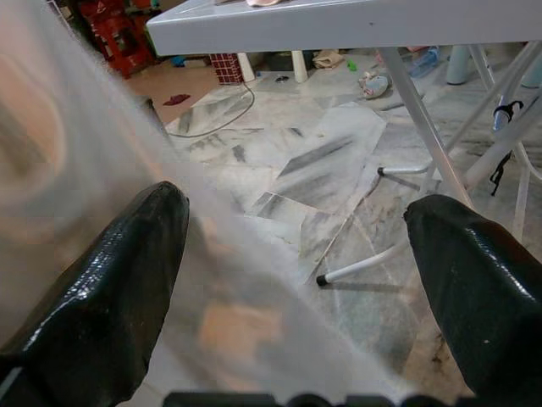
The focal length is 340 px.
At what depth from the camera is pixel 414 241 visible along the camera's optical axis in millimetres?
98

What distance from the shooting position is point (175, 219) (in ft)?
0.296

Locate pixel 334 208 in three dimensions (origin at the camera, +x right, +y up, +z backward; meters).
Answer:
(0.211, -0.025, -1.154)

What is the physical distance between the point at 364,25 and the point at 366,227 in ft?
2.666

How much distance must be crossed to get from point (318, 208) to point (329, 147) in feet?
1.157

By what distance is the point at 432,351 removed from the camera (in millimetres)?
773

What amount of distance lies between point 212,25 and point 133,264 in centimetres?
40.8

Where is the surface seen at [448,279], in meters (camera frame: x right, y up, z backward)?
(0.040, -0.018, -0.078)

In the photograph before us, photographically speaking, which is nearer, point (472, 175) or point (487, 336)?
point (487, 336)

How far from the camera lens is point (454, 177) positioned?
0.603 m

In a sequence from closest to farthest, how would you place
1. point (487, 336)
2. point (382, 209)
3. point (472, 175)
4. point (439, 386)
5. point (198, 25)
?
point (487, 336)
point (198, 25)
point (472, 175)
point (439, 386)
point (382, 209)

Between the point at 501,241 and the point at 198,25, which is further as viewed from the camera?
the point at 198,25

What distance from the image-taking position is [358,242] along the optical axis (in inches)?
40.31

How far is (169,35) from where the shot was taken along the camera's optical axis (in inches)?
18.00

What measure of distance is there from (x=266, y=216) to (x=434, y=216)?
1123mm

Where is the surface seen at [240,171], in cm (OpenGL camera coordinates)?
(-12.9, 12.0, -144.4)

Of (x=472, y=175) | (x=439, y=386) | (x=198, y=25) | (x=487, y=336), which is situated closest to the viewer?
(x=487, y=336)

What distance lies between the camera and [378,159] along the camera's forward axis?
127.7 centimetres

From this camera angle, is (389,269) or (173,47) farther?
(389,269)

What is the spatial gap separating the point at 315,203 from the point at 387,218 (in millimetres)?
248

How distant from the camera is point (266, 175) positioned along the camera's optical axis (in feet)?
4.522

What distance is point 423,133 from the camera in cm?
58.8

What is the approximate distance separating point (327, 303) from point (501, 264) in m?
0.897
